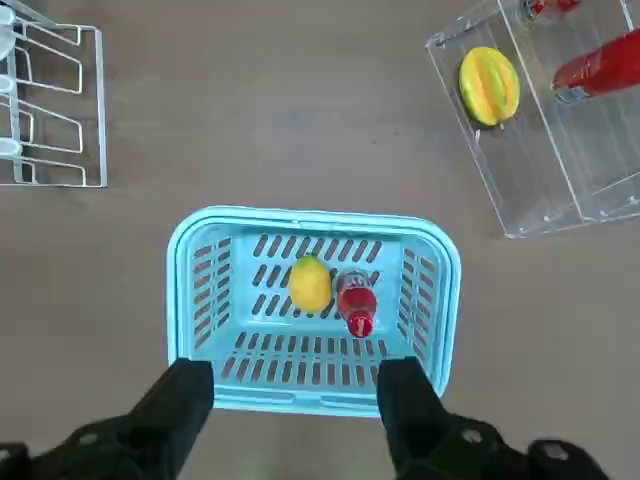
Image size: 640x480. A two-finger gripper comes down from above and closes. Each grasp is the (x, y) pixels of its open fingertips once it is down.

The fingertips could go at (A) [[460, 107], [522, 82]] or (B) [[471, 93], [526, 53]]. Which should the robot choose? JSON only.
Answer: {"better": "A", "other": "slips"}

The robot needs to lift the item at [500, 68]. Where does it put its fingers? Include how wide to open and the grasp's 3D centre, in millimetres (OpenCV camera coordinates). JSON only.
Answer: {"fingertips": [[457, 102], [518, 69]], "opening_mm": 90, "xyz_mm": [224, -215, 521]}

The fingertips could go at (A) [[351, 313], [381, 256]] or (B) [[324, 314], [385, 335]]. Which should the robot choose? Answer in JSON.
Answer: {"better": "B", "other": "finger_hits_object"}

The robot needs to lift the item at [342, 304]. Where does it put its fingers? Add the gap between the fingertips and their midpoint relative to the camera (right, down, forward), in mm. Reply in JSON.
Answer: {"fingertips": [[336, 315], [381, 306]], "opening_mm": 53, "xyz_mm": [42, 78, 449]}

